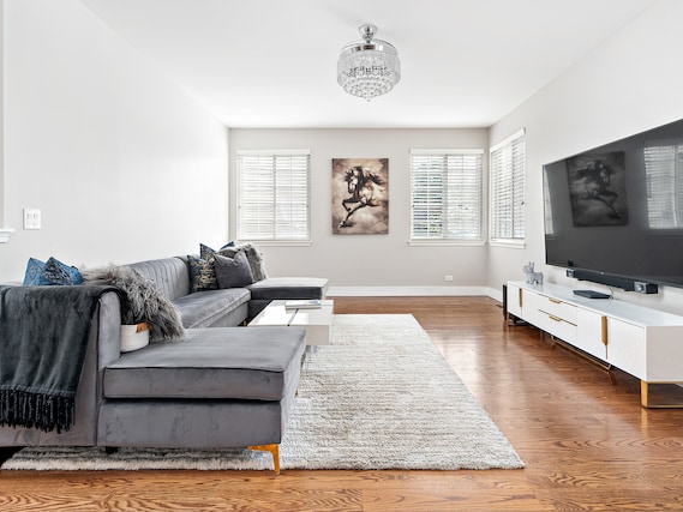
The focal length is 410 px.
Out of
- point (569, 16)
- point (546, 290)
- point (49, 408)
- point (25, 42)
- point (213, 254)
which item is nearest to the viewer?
point (49, 408)

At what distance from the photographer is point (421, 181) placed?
658cm

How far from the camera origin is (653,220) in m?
2.70

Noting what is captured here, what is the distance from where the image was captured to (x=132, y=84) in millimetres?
3823

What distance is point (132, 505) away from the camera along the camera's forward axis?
1.54 m

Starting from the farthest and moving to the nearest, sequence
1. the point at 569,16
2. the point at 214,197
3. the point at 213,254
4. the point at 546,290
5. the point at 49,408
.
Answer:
the point at 214,197, the point at 213,254, the point at 546,290, the point at 569,16, the point at 49,408

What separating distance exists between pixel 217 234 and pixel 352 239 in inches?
81.5

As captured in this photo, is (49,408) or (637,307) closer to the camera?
(49,408)

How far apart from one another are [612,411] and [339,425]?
157 cm

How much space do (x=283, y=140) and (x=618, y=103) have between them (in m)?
4.64

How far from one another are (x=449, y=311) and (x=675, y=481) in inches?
145

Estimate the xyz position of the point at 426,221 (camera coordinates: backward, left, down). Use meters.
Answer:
(-6.61, -1.39, -0.56)

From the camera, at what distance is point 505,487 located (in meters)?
1.60

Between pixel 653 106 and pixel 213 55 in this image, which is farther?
pixel 213 55

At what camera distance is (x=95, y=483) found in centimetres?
168

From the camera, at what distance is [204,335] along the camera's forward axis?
225 cm

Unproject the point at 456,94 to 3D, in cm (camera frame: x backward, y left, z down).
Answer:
(-492, -140, -196)

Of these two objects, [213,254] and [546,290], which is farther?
[213,254]

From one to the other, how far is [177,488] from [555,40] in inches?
165

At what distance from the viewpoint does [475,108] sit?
5482 mm

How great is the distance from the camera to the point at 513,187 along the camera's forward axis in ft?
18.4

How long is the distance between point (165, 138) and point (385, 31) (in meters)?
2.58

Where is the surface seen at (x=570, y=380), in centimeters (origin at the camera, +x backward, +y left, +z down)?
(-280, -160, 87)
